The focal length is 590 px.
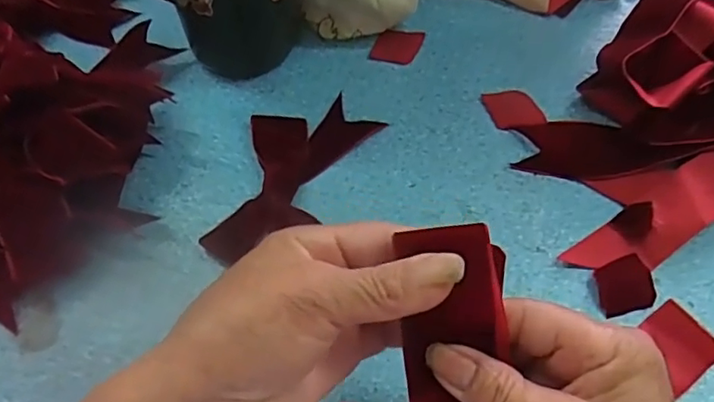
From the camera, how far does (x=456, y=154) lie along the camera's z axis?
0.399 meters

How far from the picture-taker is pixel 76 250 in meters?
0.362

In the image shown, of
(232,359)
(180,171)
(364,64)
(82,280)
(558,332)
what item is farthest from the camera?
(364,64)

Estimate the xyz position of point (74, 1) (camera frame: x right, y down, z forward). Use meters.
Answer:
(-0.230, -0.162, 0.477)

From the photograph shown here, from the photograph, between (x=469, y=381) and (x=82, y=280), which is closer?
(x=469, y=381)

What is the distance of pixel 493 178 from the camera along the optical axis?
0.388 m

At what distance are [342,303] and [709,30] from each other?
0.345 m

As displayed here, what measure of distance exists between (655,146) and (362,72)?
208 millimetres

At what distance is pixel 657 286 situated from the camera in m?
0.344

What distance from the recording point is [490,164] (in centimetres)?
39.4

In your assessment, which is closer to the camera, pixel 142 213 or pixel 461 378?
pixel 461 378

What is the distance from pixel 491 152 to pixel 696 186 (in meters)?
0.127

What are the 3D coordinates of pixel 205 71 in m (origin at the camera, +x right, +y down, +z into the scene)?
(-0.115, -0.098, 0.447)

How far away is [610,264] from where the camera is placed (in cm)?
35.0

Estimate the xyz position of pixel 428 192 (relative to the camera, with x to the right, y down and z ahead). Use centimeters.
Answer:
(4.7, -0.6, 38.5)

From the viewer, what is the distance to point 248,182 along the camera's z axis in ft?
1.291

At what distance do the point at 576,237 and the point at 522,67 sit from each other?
0.145 metres

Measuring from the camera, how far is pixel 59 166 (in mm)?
356

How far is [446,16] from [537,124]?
0.408 ft

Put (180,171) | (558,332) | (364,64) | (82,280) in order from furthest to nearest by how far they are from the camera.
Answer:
(364,64) → (180,171) → (82,280) → (558,332)

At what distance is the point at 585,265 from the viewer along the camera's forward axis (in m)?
0.351

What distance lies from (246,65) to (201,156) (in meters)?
0.081
